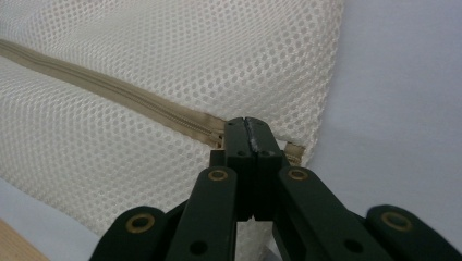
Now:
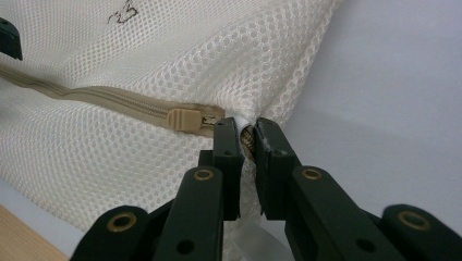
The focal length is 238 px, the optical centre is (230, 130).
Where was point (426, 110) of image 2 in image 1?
[434, 73]
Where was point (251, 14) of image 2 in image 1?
out of view
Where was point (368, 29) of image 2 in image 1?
out of view
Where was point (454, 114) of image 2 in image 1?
out of view
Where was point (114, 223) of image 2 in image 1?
on the gripper
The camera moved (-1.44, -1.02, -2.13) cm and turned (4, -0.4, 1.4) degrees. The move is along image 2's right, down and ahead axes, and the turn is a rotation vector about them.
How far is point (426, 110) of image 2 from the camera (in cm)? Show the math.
Match in image 1: (434, 73)
Lens distortion: small
Corrected for the turn = (434, 73) rotated by (-4, 0.4, -1.4) degrees = (433, 85)
Parallax in y = 85 − 110 = -25 px
Pixels from centre = 85 − 130 = -45 px
Depth = (focal length × move down − pixels from centre × move ahead) / parallax = (238 × (-1.02) − (-45) × (-2.13)) / (-25) = (-242.76 − 95.85) / (-25) = -338.61 / (-25) = 13.5 cm
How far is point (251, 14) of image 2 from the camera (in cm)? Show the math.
Match in image 1: out of view, so can't triangulate
Estimated depth ≈ 10.1 cm
